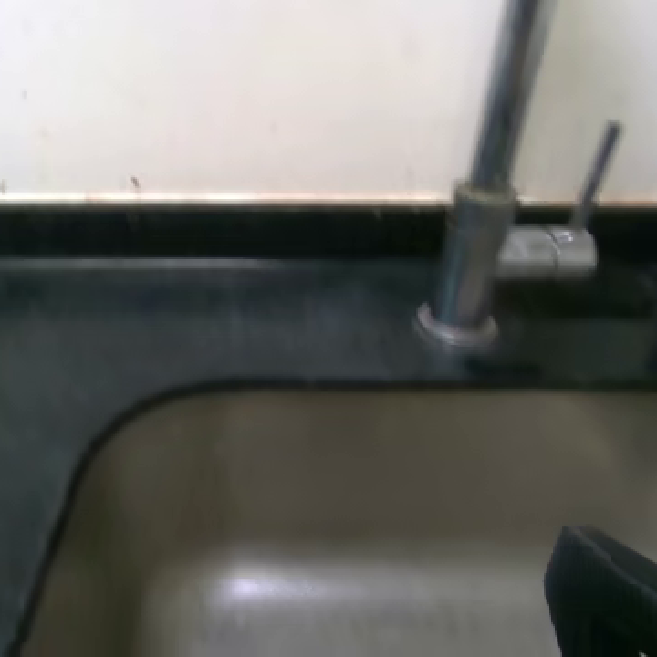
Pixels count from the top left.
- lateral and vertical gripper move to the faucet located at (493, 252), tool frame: right 13.9 centimeters, down 5.3 centimeters
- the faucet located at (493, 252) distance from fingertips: 31.8 centimeters
